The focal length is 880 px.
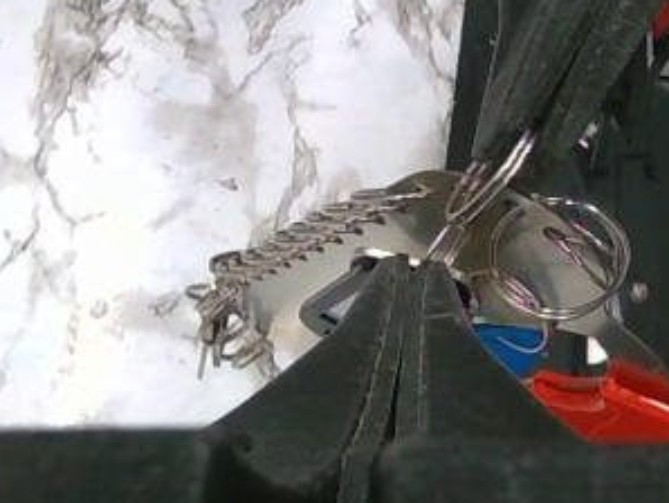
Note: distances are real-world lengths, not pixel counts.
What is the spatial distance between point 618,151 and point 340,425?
1.472 feet

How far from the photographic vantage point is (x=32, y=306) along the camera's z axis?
41.2cm

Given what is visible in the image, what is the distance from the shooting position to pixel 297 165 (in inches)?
18.11

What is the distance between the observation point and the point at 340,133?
0.47 m

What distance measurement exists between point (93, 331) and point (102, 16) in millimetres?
170

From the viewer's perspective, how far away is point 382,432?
80 mm

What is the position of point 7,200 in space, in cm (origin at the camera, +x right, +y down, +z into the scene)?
(-14.9, -2.4, 42.8)

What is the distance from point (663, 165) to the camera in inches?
19.56

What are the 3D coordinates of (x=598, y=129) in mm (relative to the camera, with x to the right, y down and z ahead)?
(150, -69, 484)

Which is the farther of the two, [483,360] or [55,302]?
[55,302]

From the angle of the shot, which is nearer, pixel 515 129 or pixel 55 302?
pixel 515 129

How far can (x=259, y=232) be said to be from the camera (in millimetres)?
442

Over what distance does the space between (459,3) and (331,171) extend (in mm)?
144

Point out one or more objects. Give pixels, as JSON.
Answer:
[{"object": "red tag", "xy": [620, 403]}, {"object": "blue tag", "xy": [506, 346]}, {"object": "silver ring", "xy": [562, 259]}, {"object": "small chain", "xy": [304, 236]}]

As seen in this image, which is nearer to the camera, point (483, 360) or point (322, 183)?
point (483, 360)

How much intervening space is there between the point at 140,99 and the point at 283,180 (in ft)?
0.28

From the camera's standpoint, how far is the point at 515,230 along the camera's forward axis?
0.15 meters

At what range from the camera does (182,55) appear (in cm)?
47.3
